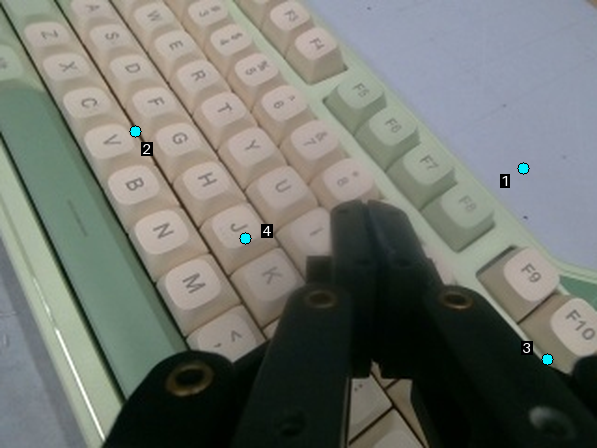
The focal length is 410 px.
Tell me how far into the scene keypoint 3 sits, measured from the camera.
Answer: around 11.3 centimetres
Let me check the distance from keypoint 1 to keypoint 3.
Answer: around 10.9 centimetres
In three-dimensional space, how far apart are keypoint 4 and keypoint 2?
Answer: around 6.0 centimetres
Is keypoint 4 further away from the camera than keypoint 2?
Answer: no
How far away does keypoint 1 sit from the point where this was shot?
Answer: around 19.0 centimetres
